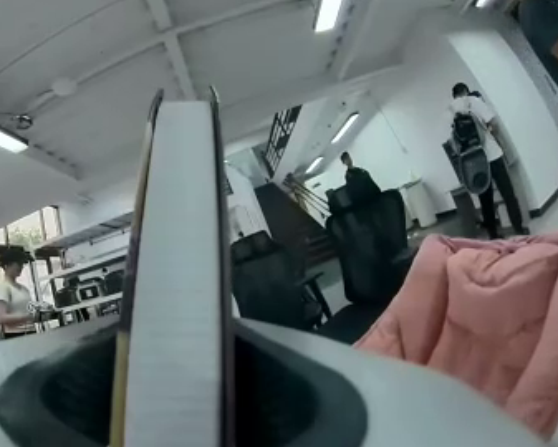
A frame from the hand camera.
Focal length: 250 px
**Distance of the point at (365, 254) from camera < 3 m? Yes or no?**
yes

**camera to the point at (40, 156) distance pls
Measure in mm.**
1924 mm

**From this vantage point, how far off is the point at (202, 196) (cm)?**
8.9 cm

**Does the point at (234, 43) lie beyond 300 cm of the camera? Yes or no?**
no

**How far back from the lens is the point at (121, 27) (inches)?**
51.8 in

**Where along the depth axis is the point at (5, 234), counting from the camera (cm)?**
351.5 cm

